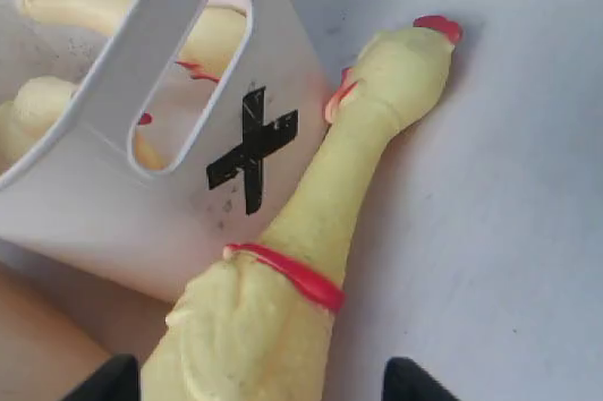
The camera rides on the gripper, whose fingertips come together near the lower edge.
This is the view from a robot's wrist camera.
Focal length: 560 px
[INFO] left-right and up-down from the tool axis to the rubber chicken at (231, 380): 0.010 metres left, 0.034 metres down.
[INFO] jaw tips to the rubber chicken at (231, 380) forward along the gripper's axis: 0.057 metres.
